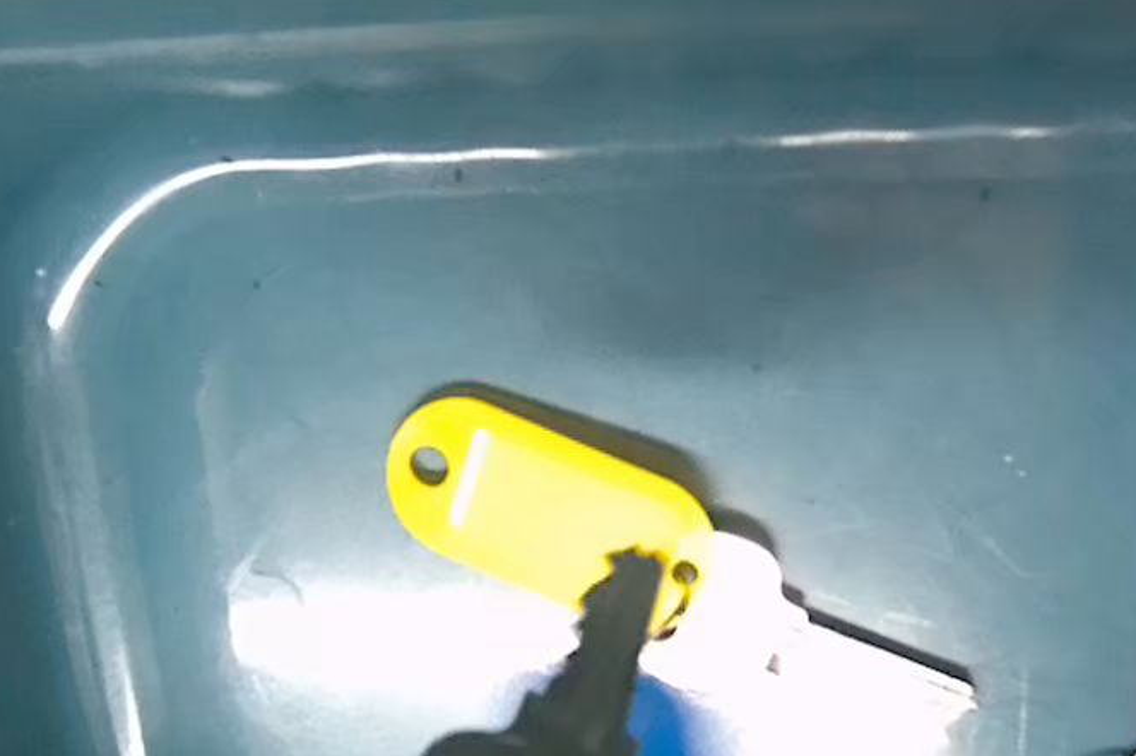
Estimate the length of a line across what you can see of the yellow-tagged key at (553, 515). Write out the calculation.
Real size ≈ 4.6 cm
Edges: (391, 447), (697, 576)
Apparent size = √((697 − 391)² + (576 − 447)²) = 332 px
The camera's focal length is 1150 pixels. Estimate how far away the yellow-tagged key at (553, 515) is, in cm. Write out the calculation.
Distance from the camera = focal length × real size / apparent size = 1150 × 4.6 / 332 = 15.9 cm
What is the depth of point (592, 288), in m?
0.15
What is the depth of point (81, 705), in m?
0.18
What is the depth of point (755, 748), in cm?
17.4
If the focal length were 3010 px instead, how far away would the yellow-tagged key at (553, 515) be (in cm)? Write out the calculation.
Distance from the camera = focal length × real size / apparent size = 3010 × 4.6 / 332 = 41.7 cm
